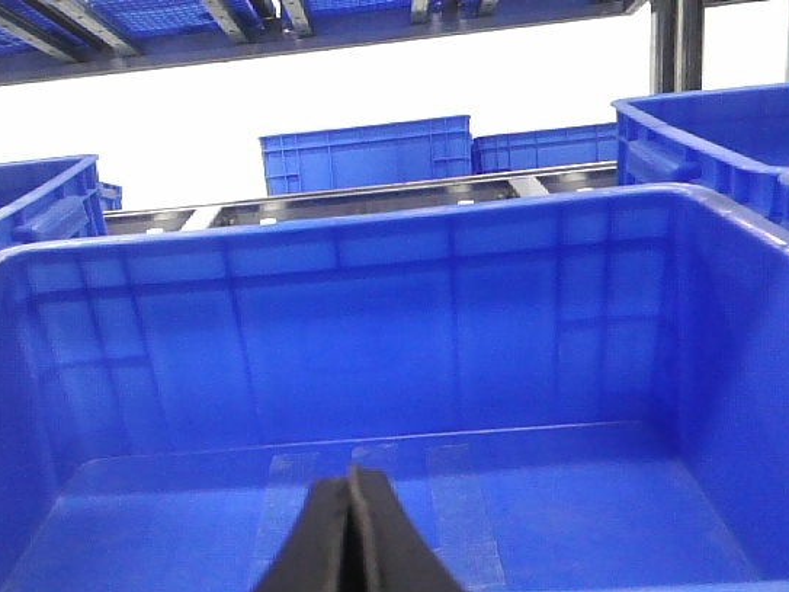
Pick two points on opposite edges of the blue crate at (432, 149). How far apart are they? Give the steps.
Real size ~ 42.8 cm
Edge pixels: (264, 166), (470, 145)
Apparent size = sqrt((470 - 264)**2 + (166 - 145)**2) = 207 px
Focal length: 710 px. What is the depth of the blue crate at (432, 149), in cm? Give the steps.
Depth = focal length * real size / apparent size = 710 * 42.8 / 207 = 146.8 cm
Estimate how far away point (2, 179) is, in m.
0.78
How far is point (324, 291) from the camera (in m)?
0.45
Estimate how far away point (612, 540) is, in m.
0.39
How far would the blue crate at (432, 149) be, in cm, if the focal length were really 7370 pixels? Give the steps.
Depth = focal length * real size / apparent size = 7370 * 42.8 / 207 = 1523.8 cm
